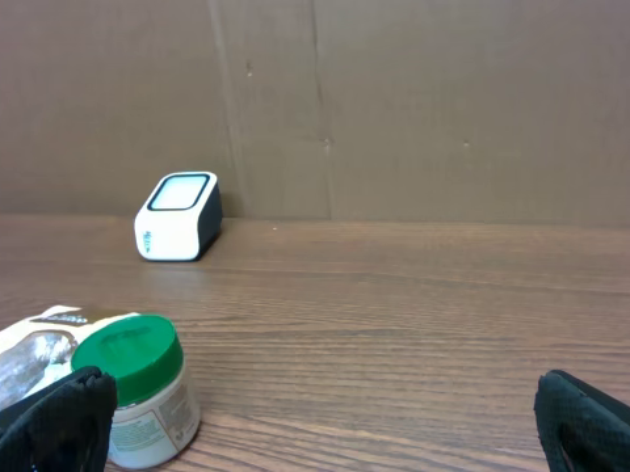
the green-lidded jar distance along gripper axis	146 millimetres.
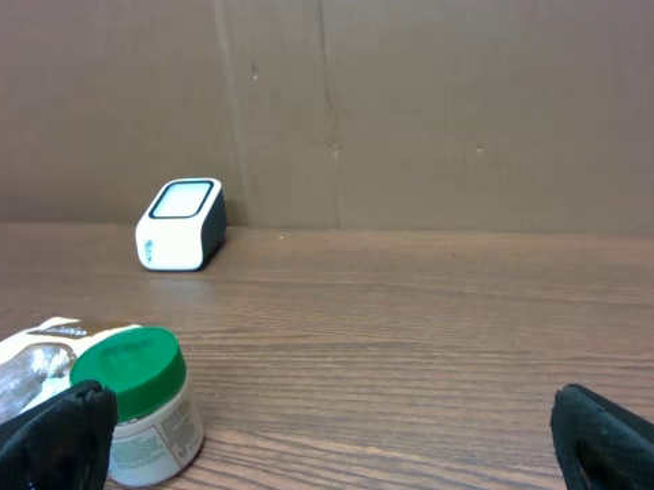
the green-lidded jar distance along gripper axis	146 millimetres.
